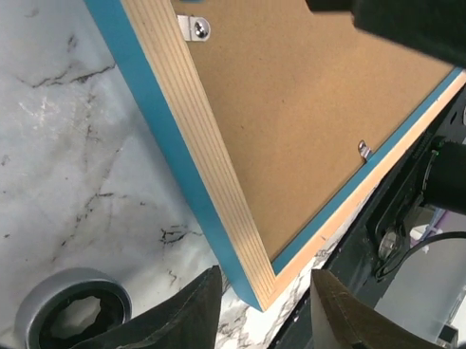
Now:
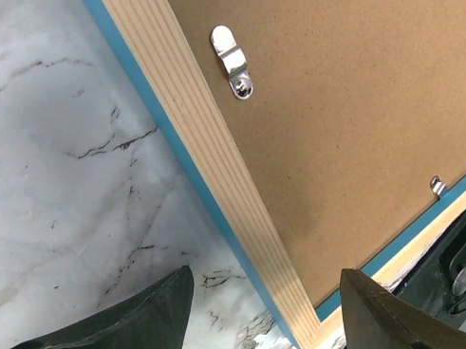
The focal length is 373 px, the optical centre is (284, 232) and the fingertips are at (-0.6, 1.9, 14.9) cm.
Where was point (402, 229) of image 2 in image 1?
[338, 189]
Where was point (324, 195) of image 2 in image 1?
[272, 149]
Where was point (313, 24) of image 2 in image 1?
out of view
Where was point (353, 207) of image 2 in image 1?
[297, 163]
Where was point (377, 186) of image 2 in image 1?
[316, 144]
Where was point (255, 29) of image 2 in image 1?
out of view
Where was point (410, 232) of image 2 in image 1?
[344, 193]
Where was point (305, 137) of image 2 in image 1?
[255, 87]
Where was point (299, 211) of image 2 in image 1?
[252, 162]
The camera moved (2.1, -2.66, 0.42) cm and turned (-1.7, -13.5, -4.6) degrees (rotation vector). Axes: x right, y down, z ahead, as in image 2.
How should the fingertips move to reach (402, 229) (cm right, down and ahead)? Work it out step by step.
Same point in image 1: (338, 189)
Lens distortion: small
With the camera's turn undone = (338, 189) rotated by (1.7, 13.5, 4.6) degrees = (437, 183)
Shift in y = 183 − 229 = -46 px
Pixels from centre = 183 − 232 = -49 px
Depth = (focal length × move down − pixels from centre × move ahead) / shift = (373 × (-2.66) − (-49) × 0.42) / (-46) = (-992.18 − (-20.58)) / (-46) = -971.6 / (-46) = 21.1 cm
Right of the camera = (x − centre x) × depth / focal length = (402 − 284) × 21.1 / 373 = 6.7 cm
Down from the camera = (y − centre y) × depth / focal length = (229 − 232) × 21.1 / 373 = -0.2 cm
Offset = (right, down, depth) − fingertips = (6.7, -0.2, 21.1) − (-0.6, 1.9, 14.9) = (7.3, -2.1, 6.2) cm
If I closed now, would that point be between the fingertips? no
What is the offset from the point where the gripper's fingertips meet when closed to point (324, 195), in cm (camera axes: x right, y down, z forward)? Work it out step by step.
Same point in image 1: (272, 149)
Lens distortion: small
With the camera's turn undone = (272, 149) rotated by (1.7, 13.5, 4.6) degrees = (369, 138)
Shift in y = 138 − 195 = -57 px
Pixels from centre = 138 − 232 = -94 px
Depth = (focal length × move down − pixels from centre × move ahead) / shift = (373 × (-2.66) − (-94) × 0.42) / (-57) = (-992.18 − (-39.48)) / (-57) = -952.7 / (-57) = 16.7 cm
Right of the camera = (x − centre x) × depth / focal length = (324 − 284) × 16.7 / 373 = 1.8 cm
Down from the camera = (y − centre y) × depth / focal length = (195 − 232) × 16.7 / 373 = -1.7 cm
Offset = (right, down, depth) − fingertips = (1.8, -1.7, 16.7) − (-0.6, 1.9, 14.9) = (2.4, -3.6, 1.8) cm
If I closed now, would that point be between the fingertips? no
